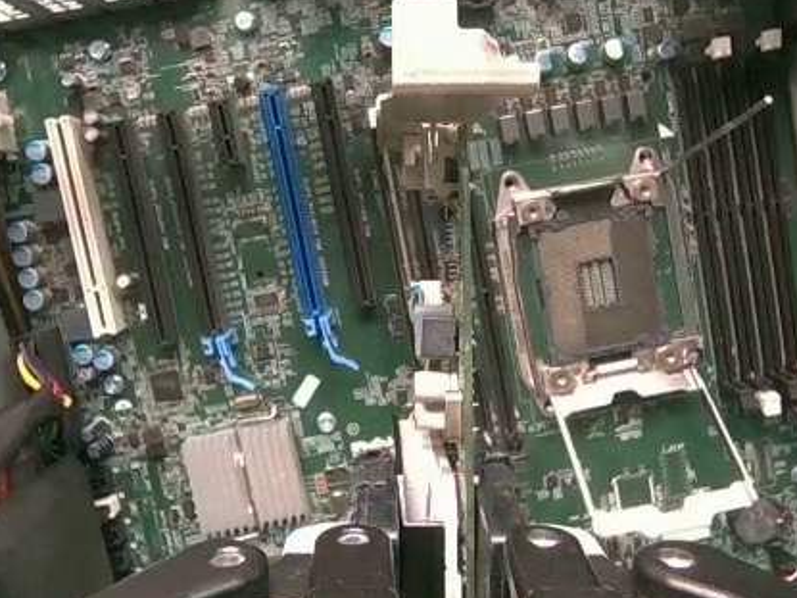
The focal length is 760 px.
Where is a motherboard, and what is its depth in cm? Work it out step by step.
Location: (273, 281)
Edges: (37, 323), (795, 200)
Span in pixels = √((795 − 37)² + (323 − 200)²) = 768 px
Actual span ≈ 31.5 cm
Distance from the camera = focal length × actual span ÷ span in pixels = 760 × 31.5 ÷ 768 = 31.2 cm
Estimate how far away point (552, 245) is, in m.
0.308
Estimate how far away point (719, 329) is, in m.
0.314
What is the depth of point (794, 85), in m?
0.308
